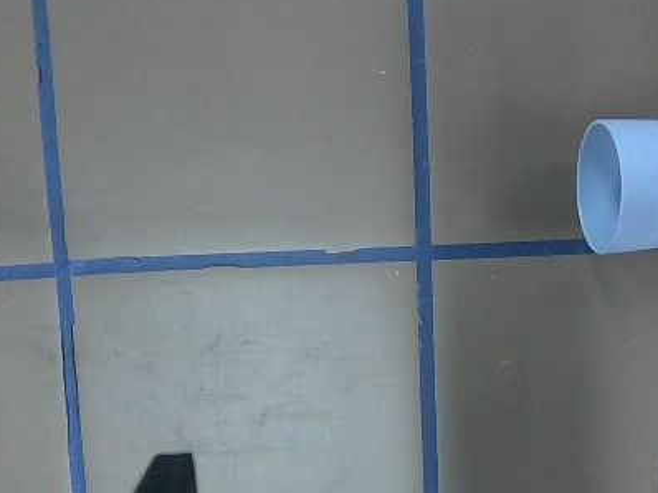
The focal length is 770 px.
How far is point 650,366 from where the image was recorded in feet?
1.605

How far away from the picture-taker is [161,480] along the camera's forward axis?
132mm

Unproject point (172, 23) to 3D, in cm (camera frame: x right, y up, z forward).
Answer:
(-9.9, 14.1, 50.4)

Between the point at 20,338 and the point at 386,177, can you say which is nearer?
the point at 386,177

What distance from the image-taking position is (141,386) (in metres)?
0.524

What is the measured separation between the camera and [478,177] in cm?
49.2

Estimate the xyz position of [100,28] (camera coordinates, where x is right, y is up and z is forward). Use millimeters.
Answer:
(-146, 139, 509)

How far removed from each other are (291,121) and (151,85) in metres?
0.093

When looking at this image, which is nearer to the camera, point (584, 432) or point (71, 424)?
point (584, 432)

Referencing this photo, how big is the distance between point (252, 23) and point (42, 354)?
259 millimetres

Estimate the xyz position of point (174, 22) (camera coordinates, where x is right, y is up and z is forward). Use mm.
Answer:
(-98, 142, 504)

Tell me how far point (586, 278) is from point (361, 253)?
0.478 ft

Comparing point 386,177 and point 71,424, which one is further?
point 71,424

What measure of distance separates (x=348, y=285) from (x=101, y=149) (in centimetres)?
18.3

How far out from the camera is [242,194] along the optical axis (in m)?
0.508

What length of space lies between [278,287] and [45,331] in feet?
0.527

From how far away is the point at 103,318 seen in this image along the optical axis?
0.523 metres

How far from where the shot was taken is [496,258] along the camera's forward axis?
0.494 metres

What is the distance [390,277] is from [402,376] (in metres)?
0.066

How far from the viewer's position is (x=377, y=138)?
1.628ft

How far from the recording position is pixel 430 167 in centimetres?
49.4
